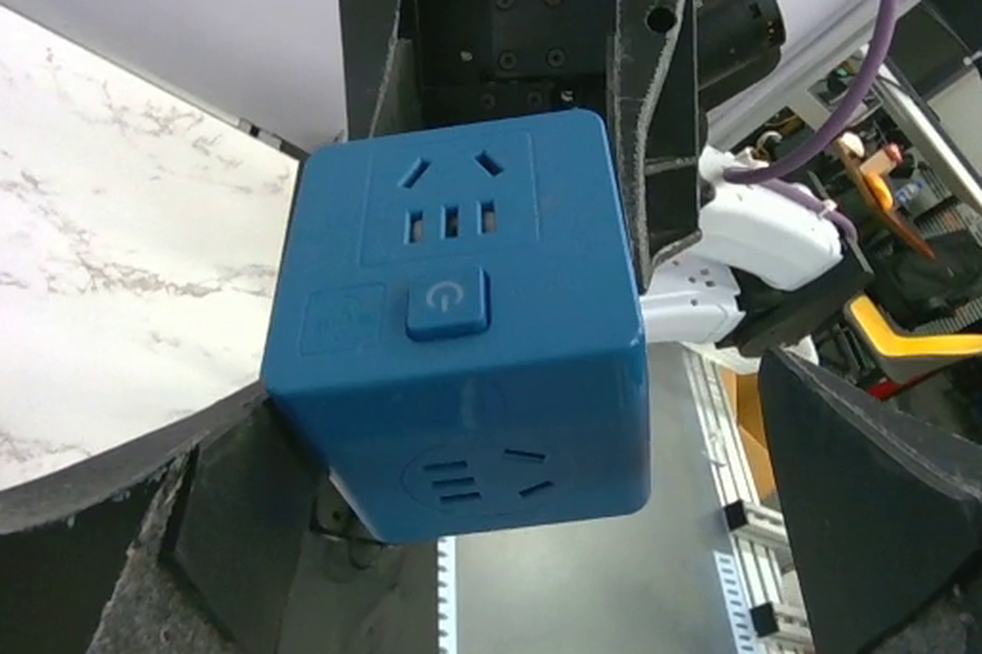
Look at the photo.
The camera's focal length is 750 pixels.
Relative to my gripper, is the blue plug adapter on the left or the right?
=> left
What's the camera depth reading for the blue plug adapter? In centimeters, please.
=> 10.9 centimetres
